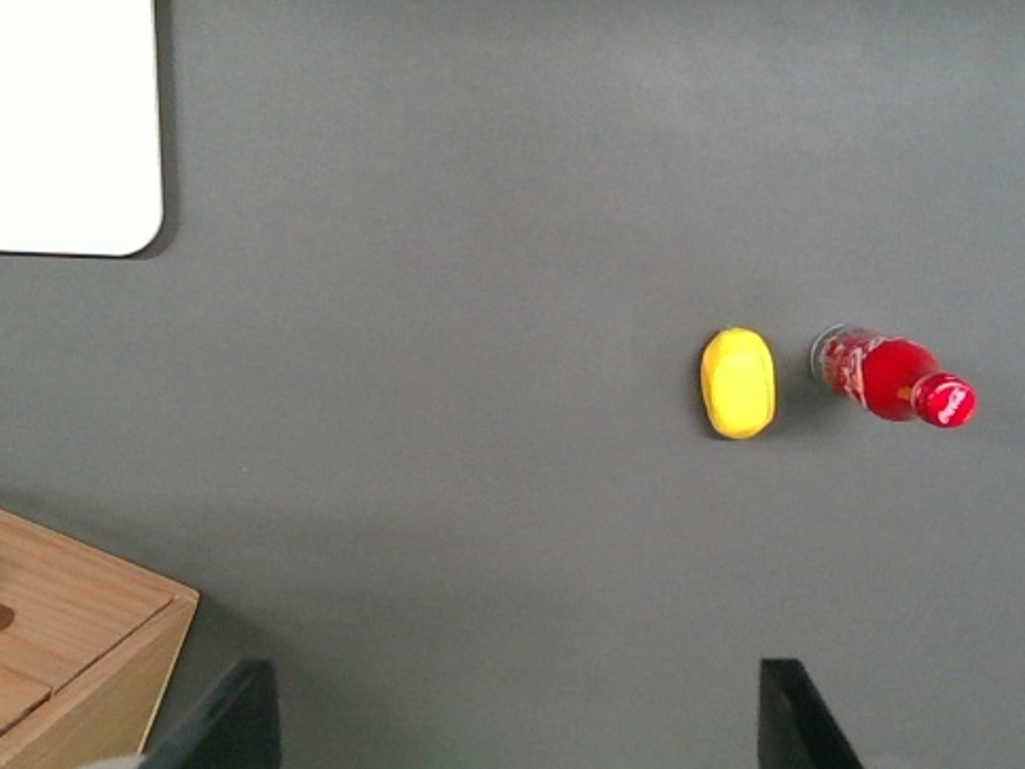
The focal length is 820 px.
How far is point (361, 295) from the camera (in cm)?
60.8
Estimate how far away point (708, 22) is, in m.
0.575
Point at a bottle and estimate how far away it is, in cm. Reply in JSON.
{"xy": [886, 373], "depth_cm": 48.9}
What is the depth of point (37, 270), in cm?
60.5
